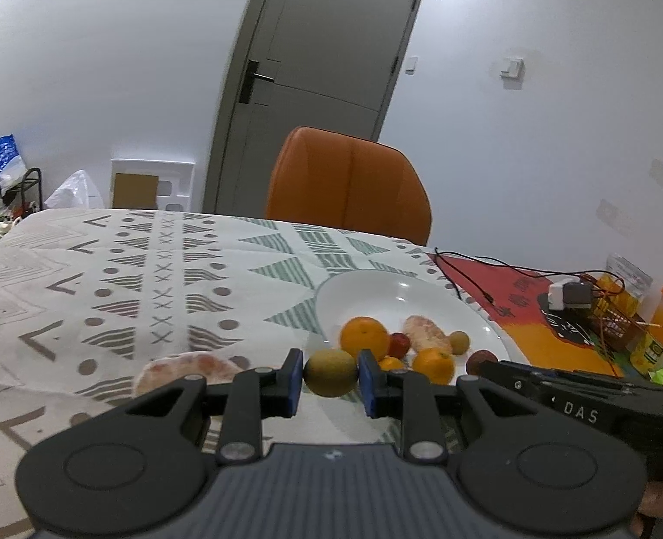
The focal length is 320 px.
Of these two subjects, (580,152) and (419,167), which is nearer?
(580,152)

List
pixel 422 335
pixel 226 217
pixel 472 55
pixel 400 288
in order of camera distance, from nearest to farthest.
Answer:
pixel 422 335
pixel 400 288
pixel 226 217
pixel 472 55

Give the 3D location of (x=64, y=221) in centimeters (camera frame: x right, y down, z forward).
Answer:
(-38.7, -7.3, 34.3)

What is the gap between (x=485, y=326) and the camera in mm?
330

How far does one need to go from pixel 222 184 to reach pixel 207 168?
0.403ft

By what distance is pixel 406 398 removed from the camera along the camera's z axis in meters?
0.08

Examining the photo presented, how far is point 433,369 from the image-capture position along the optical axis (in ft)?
0.83

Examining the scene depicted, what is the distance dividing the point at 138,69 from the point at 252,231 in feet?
4.58

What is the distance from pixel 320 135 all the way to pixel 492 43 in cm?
90.1

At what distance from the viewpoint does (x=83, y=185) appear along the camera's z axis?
1.15 metres

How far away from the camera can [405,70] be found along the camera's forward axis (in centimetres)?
148.2

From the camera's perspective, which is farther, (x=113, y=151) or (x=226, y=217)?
(x=113, y=151)

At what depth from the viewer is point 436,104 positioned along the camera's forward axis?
1.27 meters

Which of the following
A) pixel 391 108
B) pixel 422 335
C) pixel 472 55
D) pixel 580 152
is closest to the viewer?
pixel 422 335

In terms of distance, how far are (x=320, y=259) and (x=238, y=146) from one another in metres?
1.32

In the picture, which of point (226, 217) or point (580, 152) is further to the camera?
point (580, 152)

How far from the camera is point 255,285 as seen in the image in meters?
0.34

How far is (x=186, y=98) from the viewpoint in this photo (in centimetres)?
130.1

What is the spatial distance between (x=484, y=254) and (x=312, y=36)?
133.2 cm

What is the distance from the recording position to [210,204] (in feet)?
5.28

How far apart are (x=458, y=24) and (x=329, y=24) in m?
0.65

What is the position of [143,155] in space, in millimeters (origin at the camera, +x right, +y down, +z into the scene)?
(-951, -585, 1354)

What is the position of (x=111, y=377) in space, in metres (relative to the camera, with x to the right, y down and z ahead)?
(-0.159, 0.076, 0.184)
